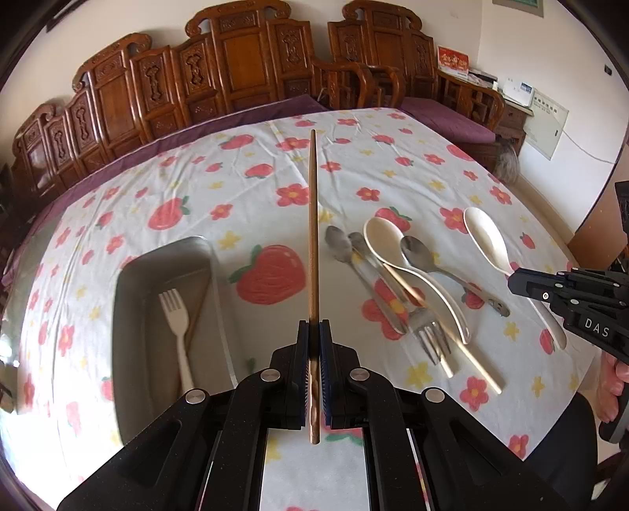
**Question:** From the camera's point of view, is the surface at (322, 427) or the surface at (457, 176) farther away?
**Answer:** the surface at (457, 176)

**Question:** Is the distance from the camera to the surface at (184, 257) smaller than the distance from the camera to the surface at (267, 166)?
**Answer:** yes

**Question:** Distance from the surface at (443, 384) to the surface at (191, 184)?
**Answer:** 47.3cm

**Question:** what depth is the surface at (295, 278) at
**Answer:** 25.7cm

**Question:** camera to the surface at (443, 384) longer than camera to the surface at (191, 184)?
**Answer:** no

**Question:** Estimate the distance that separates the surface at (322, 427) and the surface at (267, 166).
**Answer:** 39.4cm

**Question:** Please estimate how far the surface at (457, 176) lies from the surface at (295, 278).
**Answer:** 36.4cm

